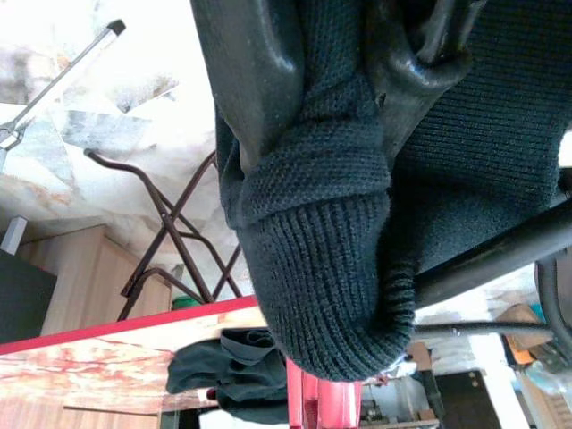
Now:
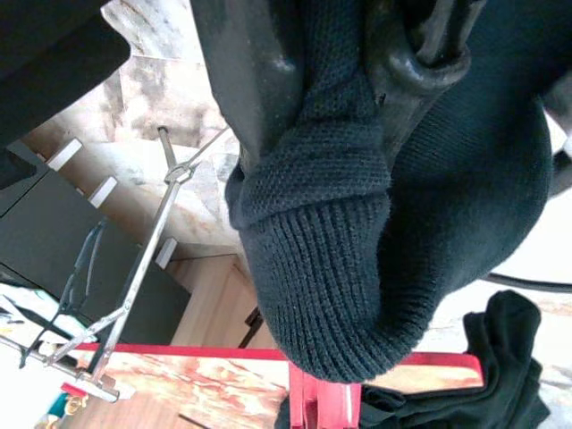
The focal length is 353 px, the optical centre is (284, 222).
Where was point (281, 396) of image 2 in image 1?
[166, 359]
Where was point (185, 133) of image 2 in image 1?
[5, 87]
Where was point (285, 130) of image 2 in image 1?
on the gripper
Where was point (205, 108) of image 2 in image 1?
[27, 53]
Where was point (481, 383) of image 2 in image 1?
hidden
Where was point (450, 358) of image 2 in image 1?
hidden
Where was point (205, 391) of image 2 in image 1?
[84, 376]
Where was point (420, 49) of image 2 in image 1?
on the gripper
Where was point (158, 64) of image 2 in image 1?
out of view
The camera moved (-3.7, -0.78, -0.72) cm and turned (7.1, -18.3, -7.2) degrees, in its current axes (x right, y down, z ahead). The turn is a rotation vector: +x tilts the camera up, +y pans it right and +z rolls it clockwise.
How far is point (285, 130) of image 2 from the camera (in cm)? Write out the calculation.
Same point in image 1: it moves with the camera, so can't triangulate
Depth ≈ 6.0 cm
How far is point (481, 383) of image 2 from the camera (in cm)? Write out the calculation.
Same point in image 1: hidden, so can't triangulate
Depth ≈ 48.0 cm
